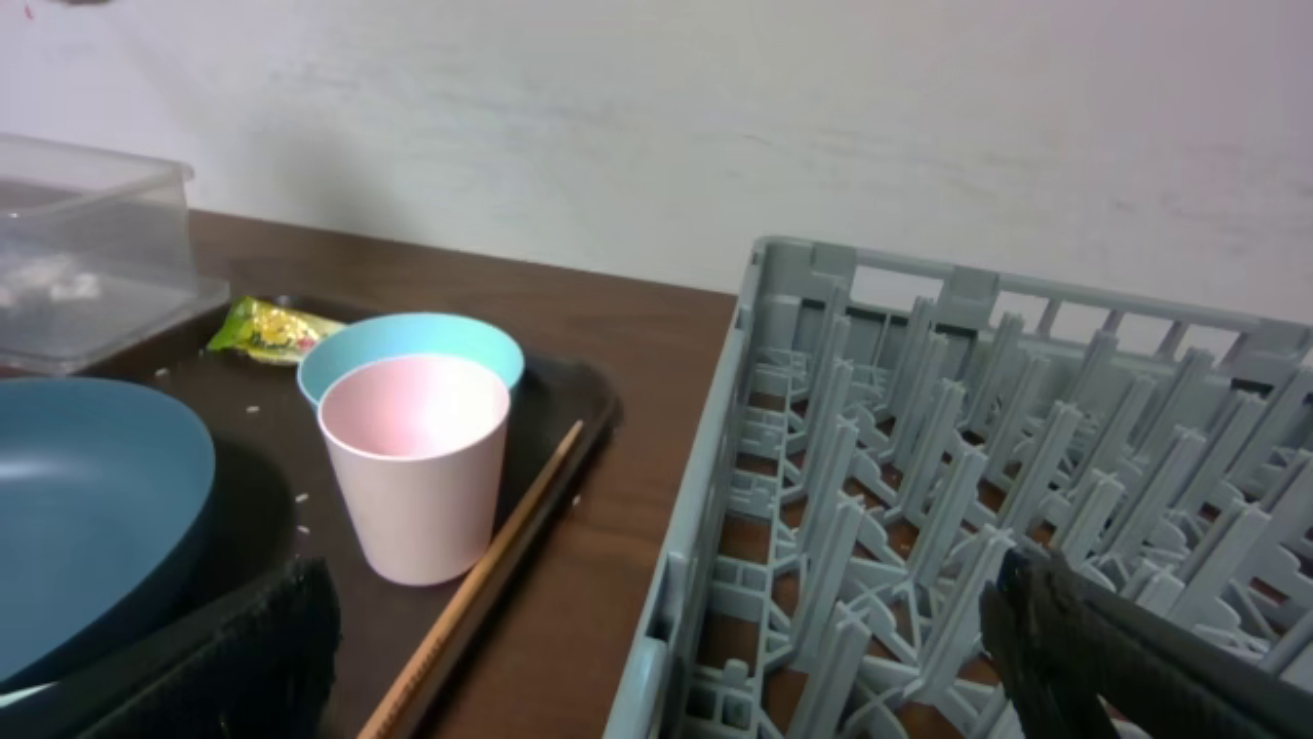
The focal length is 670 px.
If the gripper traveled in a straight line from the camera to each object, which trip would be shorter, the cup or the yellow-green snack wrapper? the cup
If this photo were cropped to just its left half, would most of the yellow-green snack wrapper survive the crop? yes
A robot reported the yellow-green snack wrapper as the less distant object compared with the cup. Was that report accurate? no
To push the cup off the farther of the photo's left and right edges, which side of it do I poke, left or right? left
